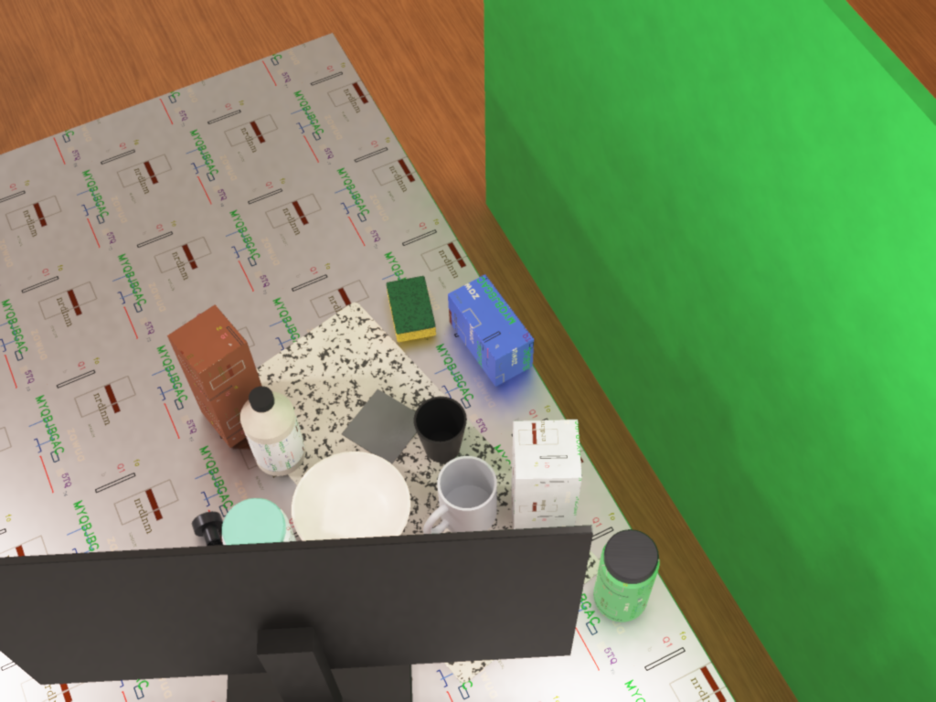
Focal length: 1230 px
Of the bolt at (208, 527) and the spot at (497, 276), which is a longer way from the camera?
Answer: It's the spot at (497, 276).
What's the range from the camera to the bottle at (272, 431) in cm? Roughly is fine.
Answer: Approximately 151cm.
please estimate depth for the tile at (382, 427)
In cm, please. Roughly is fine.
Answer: It's roughly 163cm from the lens.
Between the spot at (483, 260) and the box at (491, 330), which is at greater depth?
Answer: The spot at (483, 260) is further away.
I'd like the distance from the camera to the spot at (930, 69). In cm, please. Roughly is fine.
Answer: It's about 279cm away.
